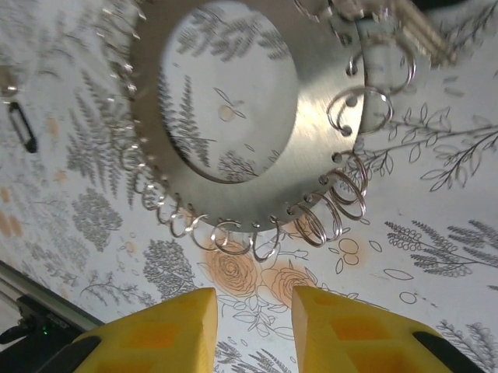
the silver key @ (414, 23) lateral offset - 5.5 centimeters to the right
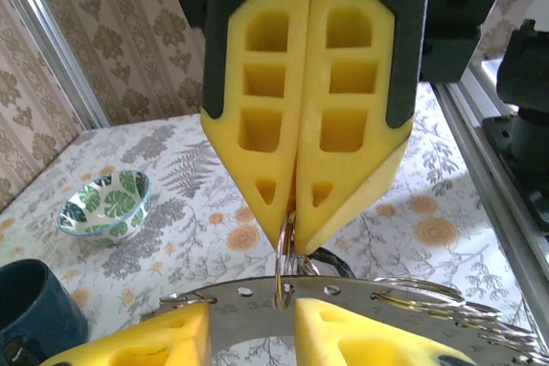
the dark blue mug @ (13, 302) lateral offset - 23.1 centimeters to the left
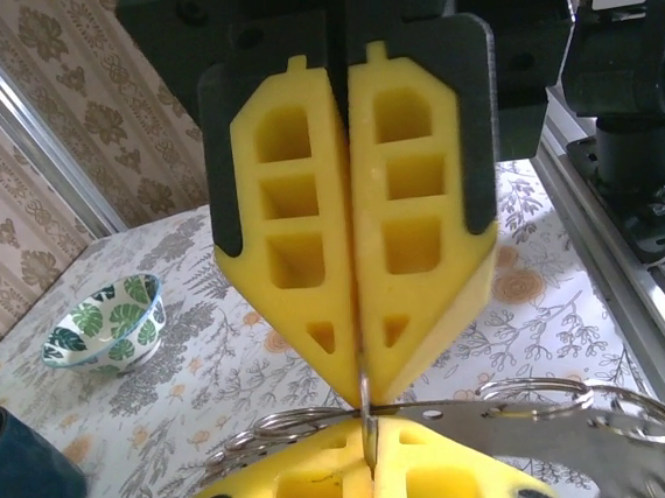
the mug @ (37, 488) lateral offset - 22.2 centimeters to the left
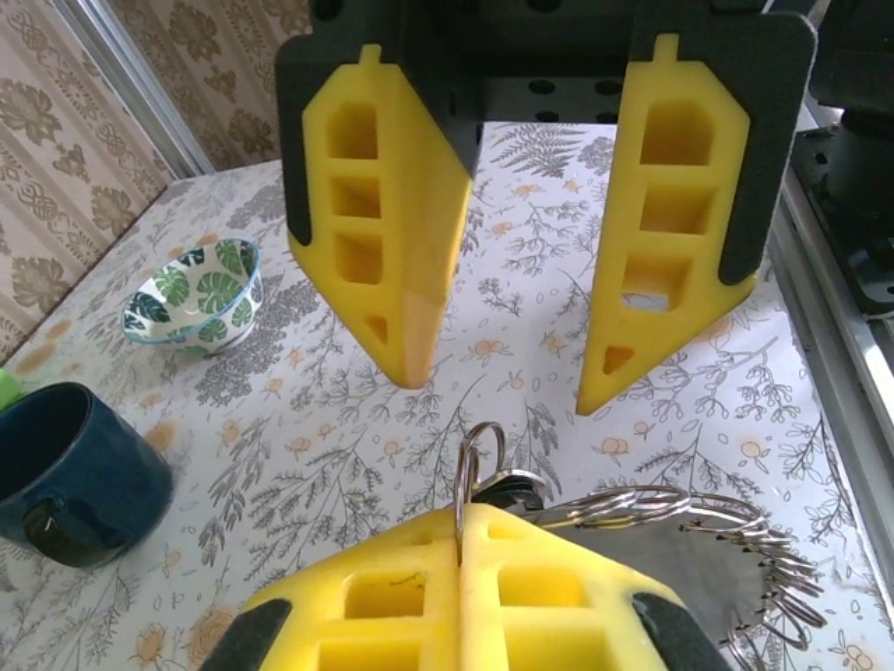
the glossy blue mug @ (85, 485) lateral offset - 20.8 centimeters to the left
